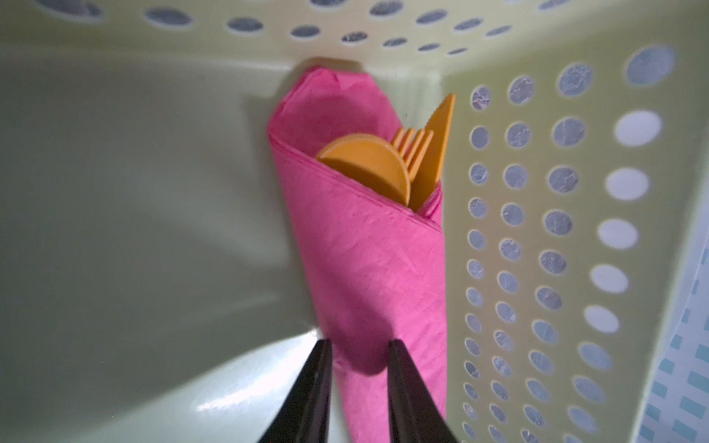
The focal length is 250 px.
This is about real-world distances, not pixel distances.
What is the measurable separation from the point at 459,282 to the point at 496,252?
2.9cm

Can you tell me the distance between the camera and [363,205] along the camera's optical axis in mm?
79

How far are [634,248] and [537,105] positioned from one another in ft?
0.173

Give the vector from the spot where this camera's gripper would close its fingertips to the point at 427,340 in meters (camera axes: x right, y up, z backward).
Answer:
(0.030, 0.000, -0.012)

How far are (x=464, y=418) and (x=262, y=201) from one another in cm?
17.5

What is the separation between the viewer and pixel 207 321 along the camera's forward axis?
0.082m

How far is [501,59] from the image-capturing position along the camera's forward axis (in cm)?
9.2

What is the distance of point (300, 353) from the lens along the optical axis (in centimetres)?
10.3

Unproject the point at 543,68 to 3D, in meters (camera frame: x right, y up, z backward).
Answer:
(0.063, 0.046, -0.084)

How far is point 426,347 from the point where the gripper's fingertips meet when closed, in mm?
32

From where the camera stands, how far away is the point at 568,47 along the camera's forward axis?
3.08 inches

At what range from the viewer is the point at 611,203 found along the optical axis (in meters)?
0.079

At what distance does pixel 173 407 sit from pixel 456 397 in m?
0.152

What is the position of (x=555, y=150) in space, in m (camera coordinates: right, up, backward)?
(0.069, 0.021, -0.087)

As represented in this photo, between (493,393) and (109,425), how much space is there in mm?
162

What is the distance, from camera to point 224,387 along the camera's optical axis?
8.9 cm

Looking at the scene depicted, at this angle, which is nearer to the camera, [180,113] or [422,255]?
[180,113]

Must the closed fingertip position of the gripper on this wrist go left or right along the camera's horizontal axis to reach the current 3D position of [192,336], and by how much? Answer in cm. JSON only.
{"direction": "left", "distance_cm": 5.4}

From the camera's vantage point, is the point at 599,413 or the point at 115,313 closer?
the point at 115,313

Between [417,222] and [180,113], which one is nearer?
[180,113]

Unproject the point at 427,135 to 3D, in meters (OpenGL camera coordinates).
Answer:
(0.027, 0.029, -0.099)

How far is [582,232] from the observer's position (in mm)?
87

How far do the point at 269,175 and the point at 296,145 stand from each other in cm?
1.3

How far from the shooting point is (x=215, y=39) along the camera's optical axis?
6.1 centimetres

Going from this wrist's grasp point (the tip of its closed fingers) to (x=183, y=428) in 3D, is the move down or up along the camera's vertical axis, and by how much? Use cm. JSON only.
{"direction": "down", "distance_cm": 1.8}
